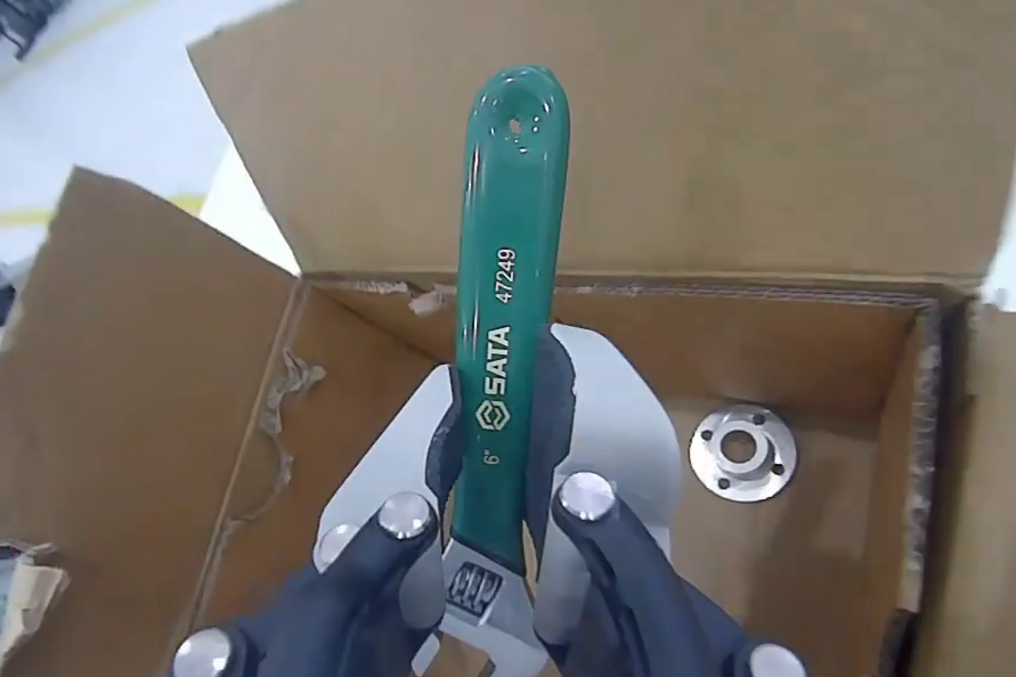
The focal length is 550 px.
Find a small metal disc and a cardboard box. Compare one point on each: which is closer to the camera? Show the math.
Small metal disc: pixel (742, 454), depth ≈ 31.5 cm
Cardboard box: pixel (705, 80), depth ≈ 15.9 cm
Depths: 15.9 < 31.5
Answer: cardboard box
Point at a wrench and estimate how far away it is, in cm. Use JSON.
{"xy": [513, 251], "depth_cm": 12.3}
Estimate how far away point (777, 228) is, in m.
0.18
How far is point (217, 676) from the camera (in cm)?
6.6
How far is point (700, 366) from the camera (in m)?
0.28
